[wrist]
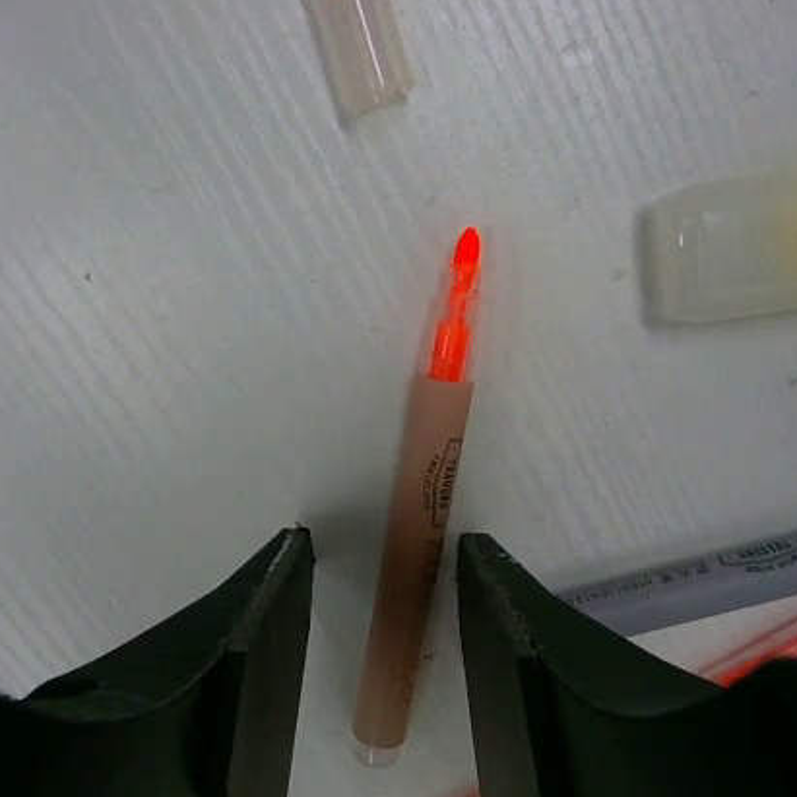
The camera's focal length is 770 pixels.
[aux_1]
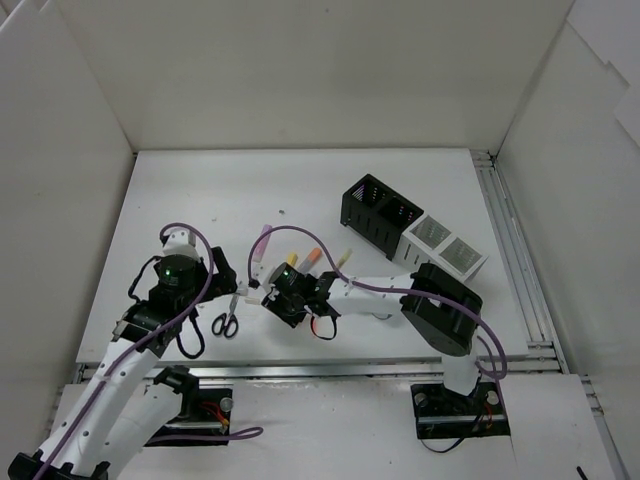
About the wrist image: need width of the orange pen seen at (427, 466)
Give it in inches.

0.4 in

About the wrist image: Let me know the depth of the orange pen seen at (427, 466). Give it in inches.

5.6 in

